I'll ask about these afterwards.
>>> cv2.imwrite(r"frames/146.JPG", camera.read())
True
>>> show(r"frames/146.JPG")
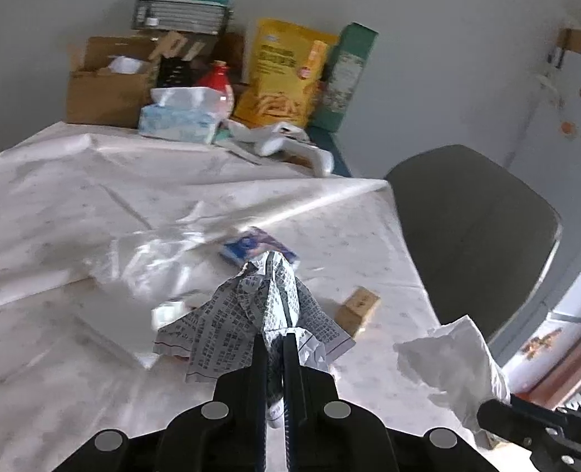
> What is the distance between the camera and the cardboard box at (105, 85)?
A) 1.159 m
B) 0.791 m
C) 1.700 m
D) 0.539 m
D) 0.539 m
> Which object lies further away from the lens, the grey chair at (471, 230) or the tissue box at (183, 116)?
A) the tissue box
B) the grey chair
B) the grey chair
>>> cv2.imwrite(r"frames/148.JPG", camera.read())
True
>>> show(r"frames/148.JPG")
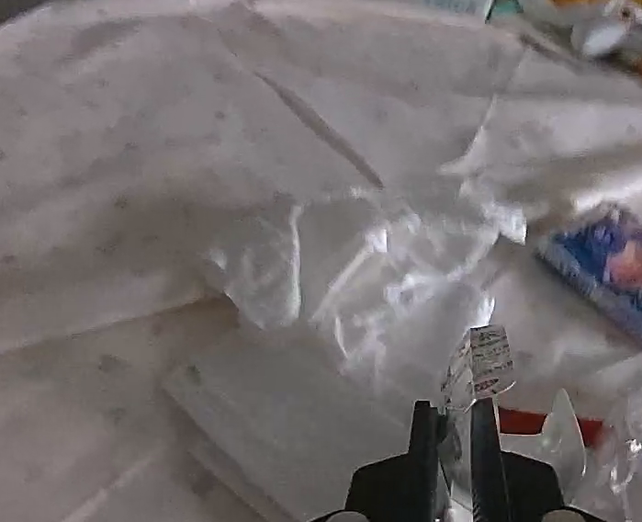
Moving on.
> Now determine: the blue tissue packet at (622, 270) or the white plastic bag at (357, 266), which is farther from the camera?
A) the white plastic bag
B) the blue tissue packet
B) the blue tissue packet
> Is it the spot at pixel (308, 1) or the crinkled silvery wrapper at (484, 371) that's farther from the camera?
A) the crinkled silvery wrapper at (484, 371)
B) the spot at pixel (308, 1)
B) the spot at pixel (308, 1)
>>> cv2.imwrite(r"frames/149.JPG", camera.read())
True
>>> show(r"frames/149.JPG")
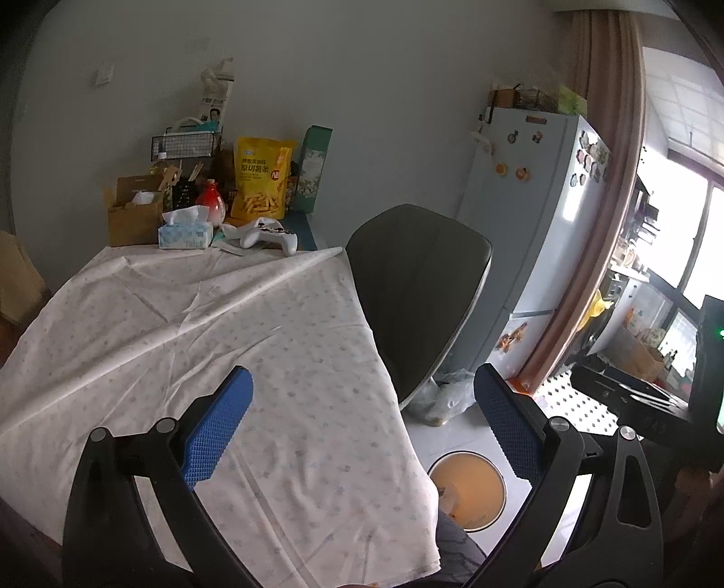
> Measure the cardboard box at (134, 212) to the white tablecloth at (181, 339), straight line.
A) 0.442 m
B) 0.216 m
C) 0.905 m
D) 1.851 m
A) 0.442 m
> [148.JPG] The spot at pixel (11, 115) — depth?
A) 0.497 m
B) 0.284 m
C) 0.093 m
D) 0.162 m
B) 0.284 m
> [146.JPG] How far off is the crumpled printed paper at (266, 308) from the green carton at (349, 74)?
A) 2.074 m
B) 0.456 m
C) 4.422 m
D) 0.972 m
D) 0.972 m
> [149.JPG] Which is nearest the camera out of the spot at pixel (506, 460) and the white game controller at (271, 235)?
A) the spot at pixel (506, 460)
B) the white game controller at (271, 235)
B) the white game controller at (271, 235)
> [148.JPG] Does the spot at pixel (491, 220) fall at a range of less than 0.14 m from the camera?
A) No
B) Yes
A) No
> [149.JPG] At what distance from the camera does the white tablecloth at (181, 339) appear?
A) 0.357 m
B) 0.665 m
A) 0.357 m
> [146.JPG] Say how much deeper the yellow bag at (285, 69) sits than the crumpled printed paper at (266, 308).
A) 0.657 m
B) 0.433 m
A) 0.657 m
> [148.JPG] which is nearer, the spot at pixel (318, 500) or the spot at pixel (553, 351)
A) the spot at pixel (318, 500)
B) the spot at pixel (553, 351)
A) the spot at pixel (318, 500)
